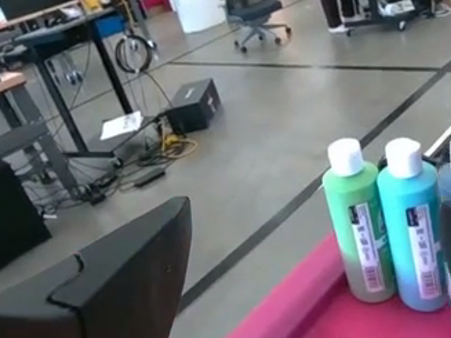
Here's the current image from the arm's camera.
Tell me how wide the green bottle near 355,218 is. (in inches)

1.7in

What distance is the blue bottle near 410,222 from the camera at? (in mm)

359mm

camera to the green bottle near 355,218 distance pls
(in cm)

38.6cm

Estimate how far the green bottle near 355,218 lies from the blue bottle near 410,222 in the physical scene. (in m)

0.048m

